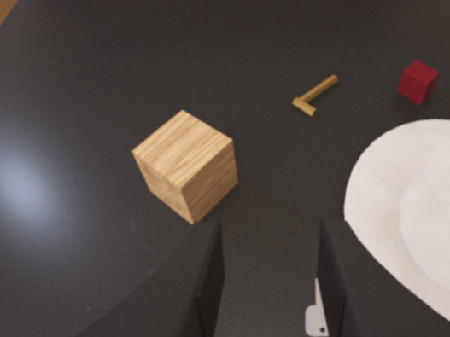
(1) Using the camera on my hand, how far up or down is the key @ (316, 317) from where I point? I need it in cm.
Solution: down by 12.6cm
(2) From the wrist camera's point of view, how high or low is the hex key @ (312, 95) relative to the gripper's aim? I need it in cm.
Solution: up by 0.7cm
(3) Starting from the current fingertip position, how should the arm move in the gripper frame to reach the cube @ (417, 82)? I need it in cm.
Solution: right by 16.0cm, up by 2.5cm, forward by 28.6cm
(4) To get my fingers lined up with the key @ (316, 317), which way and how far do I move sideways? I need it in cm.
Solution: right by 3.2cm
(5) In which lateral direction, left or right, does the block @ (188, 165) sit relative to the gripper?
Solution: left
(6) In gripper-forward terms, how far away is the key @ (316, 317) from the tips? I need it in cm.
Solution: 11.3cm
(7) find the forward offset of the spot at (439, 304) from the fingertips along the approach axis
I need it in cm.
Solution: 10.8cm
